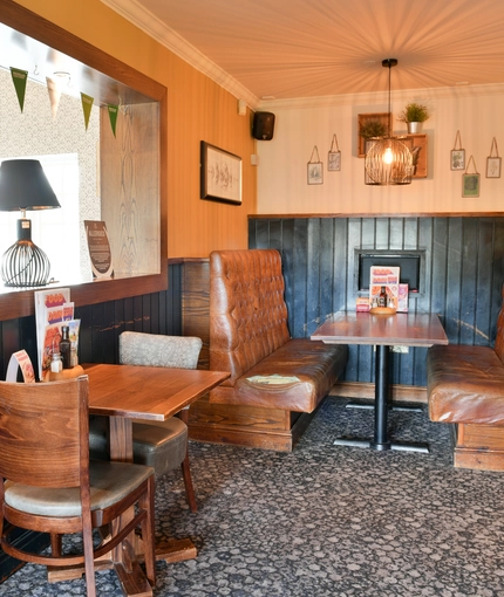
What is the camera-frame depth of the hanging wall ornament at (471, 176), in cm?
546.5
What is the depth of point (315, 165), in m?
5.852
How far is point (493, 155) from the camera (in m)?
5.398
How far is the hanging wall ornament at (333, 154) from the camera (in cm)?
578.9
